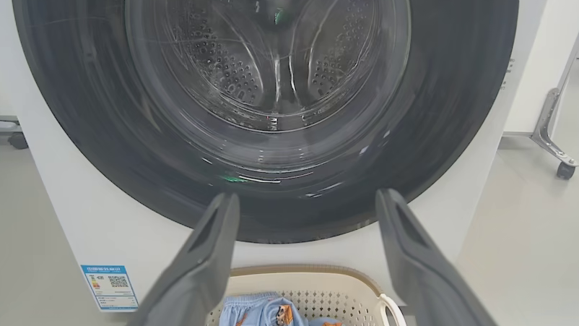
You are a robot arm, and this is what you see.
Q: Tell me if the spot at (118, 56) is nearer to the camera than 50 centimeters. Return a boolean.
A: true
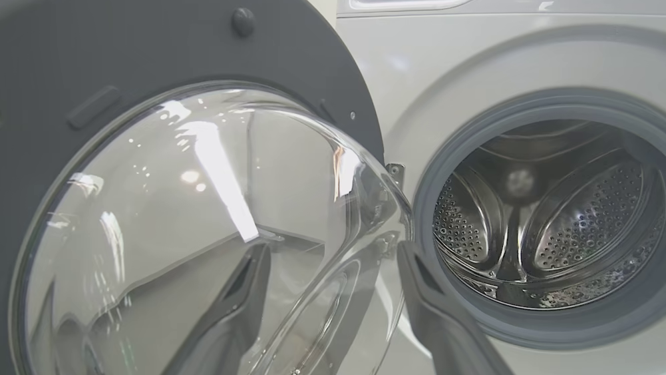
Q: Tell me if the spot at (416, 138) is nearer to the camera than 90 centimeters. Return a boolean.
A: true
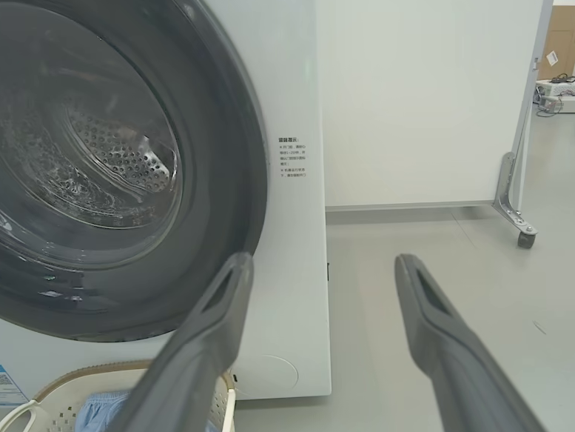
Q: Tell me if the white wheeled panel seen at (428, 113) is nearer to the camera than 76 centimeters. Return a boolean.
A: false
